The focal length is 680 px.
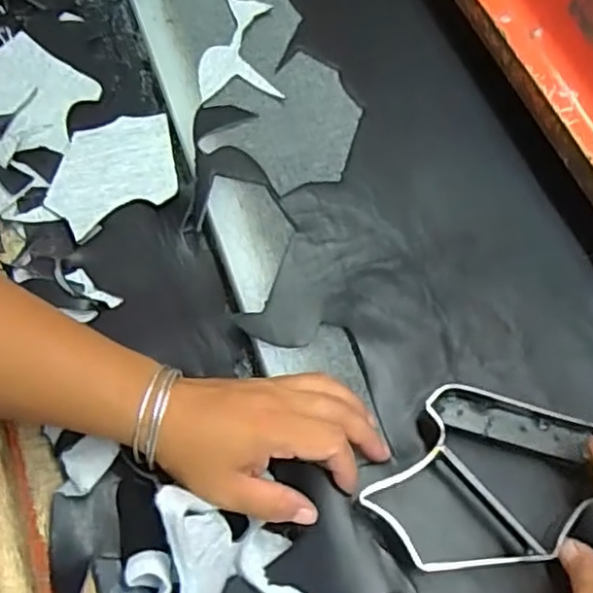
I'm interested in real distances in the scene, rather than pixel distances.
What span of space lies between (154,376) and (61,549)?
0.399 feet

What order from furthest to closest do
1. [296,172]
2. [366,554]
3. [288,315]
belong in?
[296,172], [288,315], [366,554]

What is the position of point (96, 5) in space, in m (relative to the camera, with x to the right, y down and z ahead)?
(-0.194, -0.283, 0.643)

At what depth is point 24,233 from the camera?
523mm

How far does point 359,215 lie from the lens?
524mm

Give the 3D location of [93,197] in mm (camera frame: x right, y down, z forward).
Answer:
(-164, -80, 537)

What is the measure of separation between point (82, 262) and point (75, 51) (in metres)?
0.225

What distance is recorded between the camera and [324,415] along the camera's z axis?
417 mm

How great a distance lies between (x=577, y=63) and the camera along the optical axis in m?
0.488

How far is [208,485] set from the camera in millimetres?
402

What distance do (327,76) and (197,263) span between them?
20.1cm

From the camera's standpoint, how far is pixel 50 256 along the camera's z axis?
51.2 cm

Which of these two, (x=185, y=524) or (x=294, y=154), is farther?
(x=294, y=154)

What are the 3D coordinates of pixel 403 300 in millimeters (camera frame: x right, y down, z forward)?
(76, 3, 490)

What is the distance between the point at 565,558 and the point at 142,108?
0.465 metres

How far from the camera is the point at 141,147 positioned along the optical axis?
0.574 m

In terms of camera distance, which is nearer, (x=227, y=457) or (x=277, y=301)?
(x=227, y=457)

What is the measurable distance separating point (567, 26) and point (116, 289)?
1.238 feet

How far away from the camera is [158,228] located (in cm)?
53.8

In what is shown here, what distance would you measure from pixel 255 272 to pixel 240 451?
152mm

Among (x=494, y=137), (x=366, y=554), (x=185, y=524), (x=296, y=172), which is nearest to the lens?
(x=185, y=524)

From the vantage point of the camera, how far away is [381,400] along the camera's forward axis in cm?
46.1

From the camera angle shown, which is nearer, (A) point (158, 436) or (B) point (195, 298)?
(A) point (158, 436)
